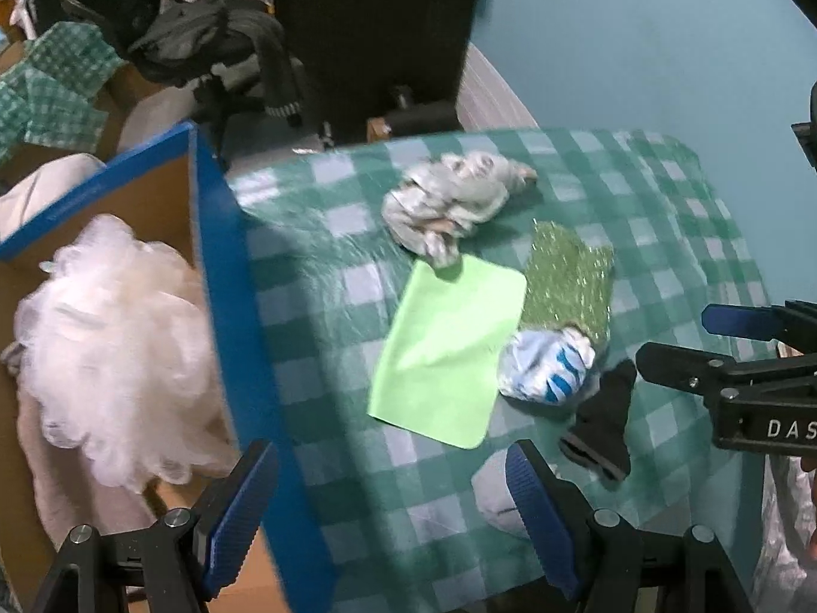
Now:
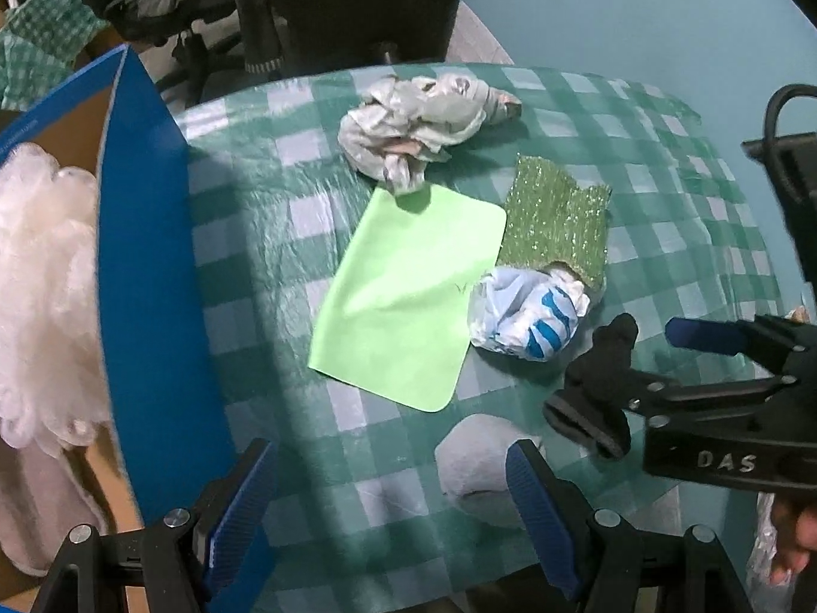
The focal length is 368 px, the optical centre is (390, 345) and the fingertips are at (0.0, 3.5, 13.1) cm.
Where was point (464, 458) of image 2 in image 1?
[496, 485]
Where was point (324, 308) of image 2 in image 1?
[379, 366]
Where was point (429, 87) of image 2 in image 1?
[459, 166]
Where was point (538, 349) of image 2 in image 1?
[554, 396]
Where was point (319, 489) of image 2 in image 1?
[376, 514]
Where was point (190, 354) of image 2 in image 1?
[262, 404]
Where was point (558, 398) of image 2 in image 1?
[570, 434]
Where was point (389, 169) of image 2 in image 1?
[429, 245]
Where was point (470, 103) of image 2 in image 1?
[494, 184]
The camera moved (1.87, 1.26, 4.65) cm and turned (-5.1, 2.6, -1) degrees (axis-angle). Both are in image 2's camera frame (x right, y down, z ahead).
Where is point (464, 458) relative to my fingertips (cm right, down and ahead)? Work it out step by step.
Match in image 1: (496, 485)
Lens distortion: too large to triangulate
Estimated depth ≈ 16.9 cm
Right of the camera ≈ 3.6 cm
Down from the camera ≈ 5.5 cm
Offset = (right, down, depth) − fingertips = (3.6, 5.5, 16.9) − (0.0, 3.5, 13.1) = (3.6, 2.0, 3.8) cm
Is that point where the fingertips would close? no
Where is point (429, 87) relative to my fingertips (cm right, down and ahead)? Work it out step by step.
Match in image 1: (459, 166)
Lens distortion: too large to triangulate
Estimated depth ≈ 20.8 cm
Right of the camera ≈ 2.7 cm
Down from the camera ≈ -17.8 cm
Offset = (right, down, depth) − fingertips = (2.7, -17.8, 20.8) − (0.0, 3.5, 13.1) = (2.7, -21.3, 7.7) cm
Is that point where the fingertips would close? no
